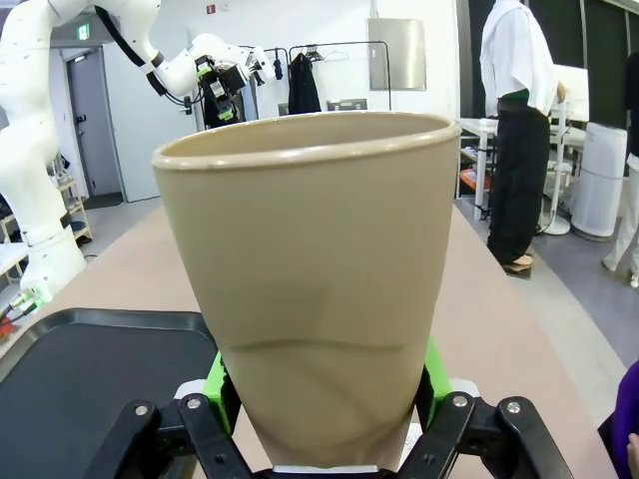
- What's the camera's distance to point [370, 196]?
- 6.2 cm.
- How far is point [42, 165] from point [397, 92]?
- 361.1 cm.
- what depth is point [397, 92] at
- 352.7 cm.
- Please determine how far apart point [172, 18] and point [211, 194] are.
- 430.4 cm.
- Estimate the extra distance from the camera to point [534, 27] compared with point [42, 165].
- 84.2 cm.
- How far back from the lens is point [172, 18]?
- 314.7 cm.
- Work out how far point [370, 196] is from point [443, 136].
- 2.0 cm.
